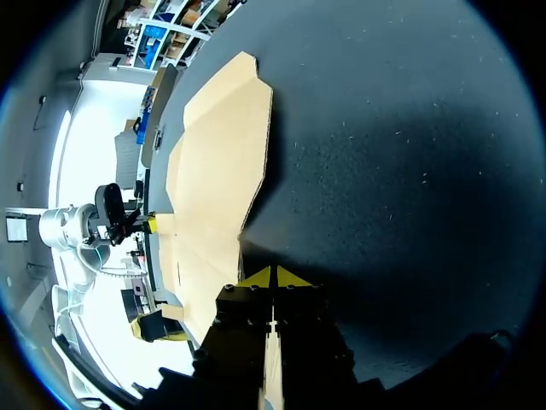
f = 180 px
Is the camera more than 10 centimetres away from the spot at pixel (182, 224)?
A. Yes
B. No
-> A
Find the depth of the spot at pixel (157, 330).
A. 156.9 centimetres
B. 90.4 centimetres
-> A
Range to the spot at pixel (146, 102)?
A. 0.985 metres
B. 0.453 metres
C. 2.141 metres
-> C
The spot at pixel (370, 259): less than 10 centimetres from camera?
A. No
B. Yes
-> B
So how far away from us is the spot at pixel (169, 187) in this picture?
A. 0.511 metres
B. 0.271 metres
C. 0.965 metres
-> B
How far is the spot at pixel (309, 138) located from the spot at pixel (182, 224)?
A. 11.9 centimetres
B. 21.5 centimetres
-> B
